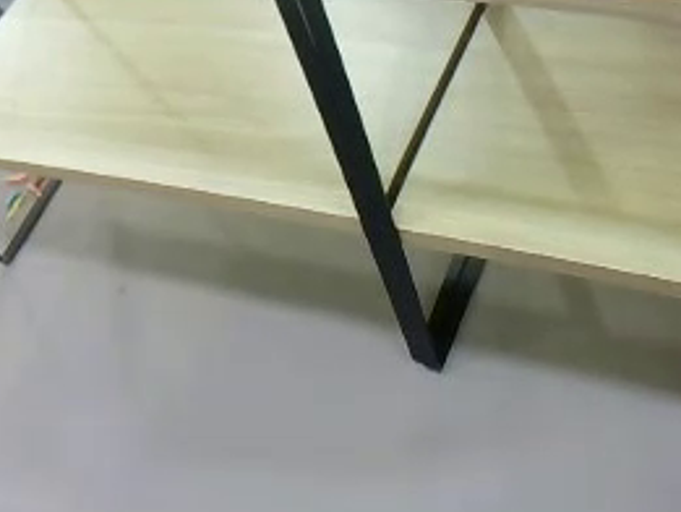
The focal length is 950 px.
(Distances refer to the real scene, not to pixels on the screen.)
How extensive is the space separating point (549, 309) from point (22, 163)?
0.384 metres

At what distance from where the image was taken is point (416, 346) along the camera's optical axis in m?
0.622

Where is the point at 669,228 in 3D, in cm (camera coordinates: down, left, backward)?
(-1.7, -17.1, -47.1)

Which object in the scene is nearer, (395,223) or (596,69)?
(395,223)

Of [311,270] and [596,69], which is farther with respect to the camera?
[311,270]

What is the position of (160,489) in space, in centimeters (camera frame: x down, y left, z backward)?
(16.3, 12.9, -64.3)

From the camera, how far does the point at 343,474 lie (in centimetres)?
61.5

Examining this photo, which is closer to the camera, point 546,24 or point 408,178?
point 408,178

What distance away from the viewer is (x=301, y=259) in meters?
0.724

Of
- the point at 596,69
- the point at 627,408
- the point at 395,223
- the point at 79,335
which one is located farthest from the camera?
the point at 79,335

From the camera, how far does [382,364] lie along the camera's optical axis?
2.147 feet

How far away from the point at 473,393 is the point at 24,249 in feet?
1.419

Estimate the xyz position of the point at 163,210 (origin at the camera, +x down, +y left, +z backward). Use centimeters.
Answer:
(-4.0, 15.1, -79.5)

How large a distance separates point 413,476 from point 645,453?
0.499 feet

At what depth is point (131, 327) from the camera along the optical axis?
0.732 meters

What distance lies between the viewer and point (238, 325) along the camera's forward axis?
0.705 meters

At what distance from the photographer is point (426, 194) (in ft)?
1.720

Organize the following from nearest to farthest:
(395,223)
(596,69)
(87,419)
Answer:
(395,223), (596,69), (87,419)

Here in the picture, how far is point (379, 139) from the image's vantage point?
0.559m

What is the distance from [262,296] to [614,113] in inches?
12.19

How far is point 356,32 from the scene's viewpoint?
62.9cm

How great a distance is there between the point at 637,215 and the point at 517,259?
6.9cm

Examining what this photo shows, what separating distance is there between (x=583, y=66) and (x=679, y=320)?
0.190m
